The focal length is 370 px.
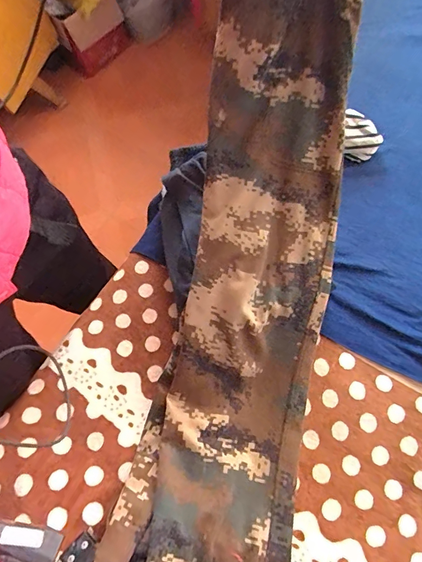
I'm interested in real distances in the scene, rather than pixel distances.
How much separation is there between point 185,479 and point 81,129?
145.8 cm

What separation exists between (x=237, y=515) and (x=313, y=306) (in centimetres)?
31.6

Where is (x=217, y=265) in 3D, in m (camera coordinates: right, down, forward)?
(0.011, -0.023, 0.540)

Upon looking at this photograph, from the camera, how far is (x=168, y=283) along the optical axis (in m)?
0.68

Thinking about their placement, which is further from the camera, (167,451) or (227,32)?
(167,451)

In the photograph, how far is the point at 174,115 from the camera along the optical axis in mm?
1576

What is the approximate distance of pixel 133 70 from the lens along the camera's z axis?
1602 mm

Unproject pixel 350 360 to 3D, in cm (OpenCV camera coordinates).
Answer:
(23.6, 13.4, 62.5)

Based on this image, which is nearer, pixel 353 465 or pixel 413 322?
pixel 353 465

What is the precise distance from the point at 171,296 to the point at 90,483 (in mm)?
305

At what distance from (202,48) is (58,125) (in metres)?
0.66

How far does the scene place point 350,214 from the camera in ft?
2.35

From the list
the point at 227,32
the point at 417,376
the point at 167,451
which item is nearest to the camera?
the point at 227,32

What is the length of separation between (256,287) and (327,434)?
10.48 inches

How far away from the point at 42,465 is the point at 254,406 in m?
0.32

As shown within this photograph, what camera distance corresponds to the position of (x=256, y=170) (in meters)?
0.55

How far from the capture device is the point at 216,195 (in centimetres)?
55.5

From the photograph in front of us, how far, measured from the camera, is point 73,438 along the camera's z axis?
0.59 m

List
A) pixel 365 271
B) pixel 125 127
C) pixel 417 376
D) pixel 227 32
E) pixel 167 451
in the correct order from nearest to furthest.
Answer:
pixel 227 32
pixel 167 451
pixel 417 376
pixel 365 271
pixel 125 127

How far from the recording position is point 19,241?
0.39 meters

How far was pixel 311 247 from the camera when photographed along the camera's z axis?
1.859 feet

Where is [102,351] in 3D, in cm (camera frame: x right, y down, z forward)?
(-18.1, 11.8, 65.1)

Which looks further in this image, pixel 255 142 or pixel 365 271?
pixel 365 271
